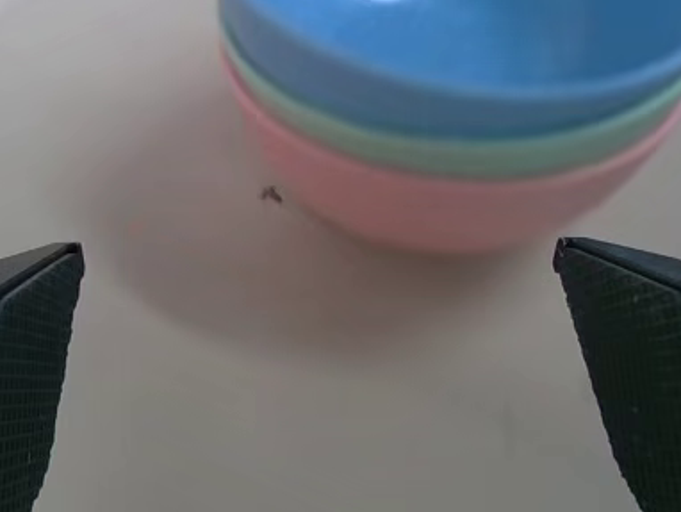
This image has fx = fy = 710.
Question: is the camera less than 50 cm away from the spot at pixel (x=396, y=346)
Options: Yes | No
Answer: Yes

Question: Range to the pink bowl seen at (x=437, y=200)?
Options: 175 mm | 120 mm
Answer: 175 mm

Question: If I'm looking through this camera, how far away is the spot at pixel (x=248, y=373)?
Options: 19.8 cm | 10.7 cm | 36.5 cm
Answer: 19.8 cm

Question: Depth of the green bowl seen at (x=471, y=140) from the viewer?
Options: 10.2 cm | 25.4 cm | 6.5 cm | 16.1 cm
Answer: 16.1 cm

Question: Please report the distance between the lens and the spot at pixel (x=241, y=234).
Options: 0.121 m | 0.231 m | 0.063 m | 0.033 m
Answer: 0.231 m

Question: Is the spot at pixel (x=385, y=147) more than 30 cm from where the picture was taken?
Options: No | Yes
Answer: No

